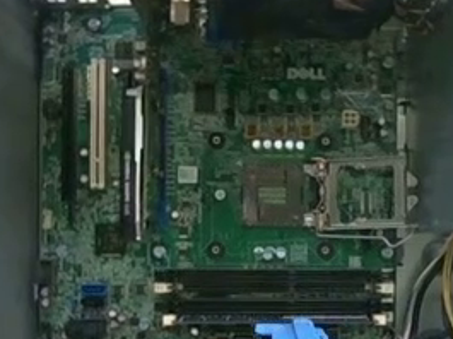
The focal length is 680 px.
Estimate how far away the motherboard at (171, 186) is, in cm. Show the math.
Actual size ~ 24.6 cm
Edge pixels: (41, 186), (407, 186)
Size in the image = 407 - 41 = 366 px
Depth = focal length * actual size / size in the image = 680 * 24.6 / 366 = 45.7 cm
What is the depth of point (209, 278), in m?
0.46
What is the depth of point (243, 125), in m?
0.47
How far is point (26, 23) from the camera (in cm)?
43.4
